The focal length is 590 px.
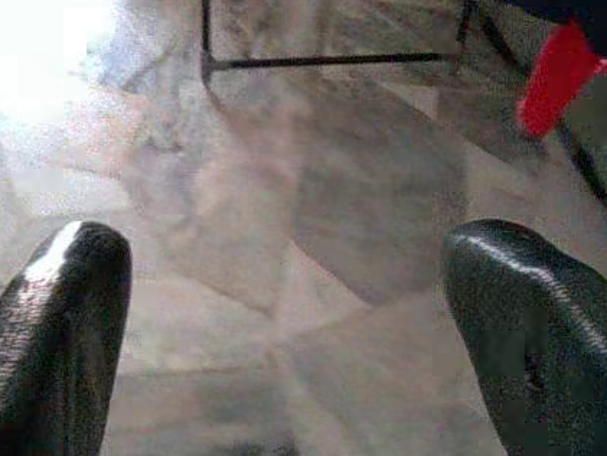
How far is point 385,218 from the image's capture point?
1007 mm

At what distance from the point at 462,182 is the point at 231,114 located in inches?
17.42

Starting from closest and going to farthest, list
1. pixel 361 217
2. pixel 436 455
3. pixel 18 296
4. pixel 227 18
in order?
pixel 18 296 → pixel 436 455 → pixel 361 217 → pixel 227 18

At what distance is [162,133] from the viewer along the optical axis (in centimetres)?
101.6

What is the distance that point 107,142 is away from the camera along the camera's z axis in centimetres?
97.9

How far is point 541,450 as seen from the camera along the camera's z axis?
0.076 m

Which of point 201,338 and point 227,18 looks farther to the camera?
point 227,18

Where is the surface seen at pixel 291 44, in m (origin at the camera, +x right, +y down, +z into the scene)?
(-0.025, -0.394, 1.241)

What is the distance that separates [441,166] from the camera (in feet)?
3.645

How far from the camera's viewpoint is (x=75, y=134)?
973 mm

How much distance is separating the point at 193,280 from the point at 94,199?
8.41 inches

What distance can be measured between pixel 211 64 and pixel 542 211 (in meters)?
0.667

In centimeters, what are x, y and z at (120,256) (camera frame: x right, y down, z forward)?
(-3.0, 0.5, 9.4)

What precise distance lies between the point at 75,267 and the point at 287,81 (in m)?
1.128

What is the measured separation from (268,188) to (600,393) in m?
0.936

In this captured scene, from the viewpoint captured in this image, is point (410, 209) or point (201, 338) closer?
point (201, 338)

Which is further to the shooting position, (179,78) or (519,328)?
(179,78)

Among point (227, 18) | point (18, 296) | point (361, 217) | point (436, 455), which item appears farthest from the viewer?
point (227, 18)

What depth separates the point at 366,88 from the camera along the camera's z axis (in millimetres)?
1204

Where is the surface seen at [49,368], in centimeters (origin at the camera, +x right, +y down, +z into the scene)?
(-2.7, 1.5, 6.1)

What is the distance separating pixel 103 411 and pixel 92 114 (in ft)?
3.319

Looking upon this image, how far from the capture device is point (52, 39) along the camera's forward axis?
109.9cm

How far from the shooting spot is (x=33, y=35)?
3.590 ft
